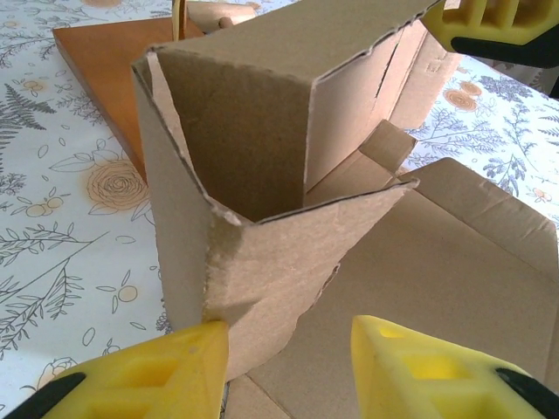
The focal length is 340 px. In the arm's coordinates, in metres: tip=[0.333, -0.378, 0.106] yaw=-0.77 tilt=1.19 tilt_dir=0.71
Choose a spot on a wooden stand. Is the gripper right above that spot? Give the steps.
Wooden stand: at (105, 62)
Where the gripper would land: (253, 404)
Gap right in the image: about -0.132 m
Gap up in the image: about 0.227 m
Image right, in the arm's axes = (cos(yaw), sin(yaw)) = (cos(-0.77), sin(-0.77)) = (0.718, -0.696)
Image up, in the arm's axes = (-sin(yaw), cos(yaw)) = (0.696, 0.718)
Move = gap right * image right + gap up * image up = -0.132 * (0.718, -0.696) + 0.227 * (0.696, 0.718) = (0.063, 0.255) m
Goal = tip + move = (0.333, -0.378) + (0.063, 0.255) = (0.396, -0.123) m
Length of the move = sqrt(0.063^2 + 0.255^2) = 0.263 m
Lined up (within 0.02 m)? 0.263 >= 0.02, so no
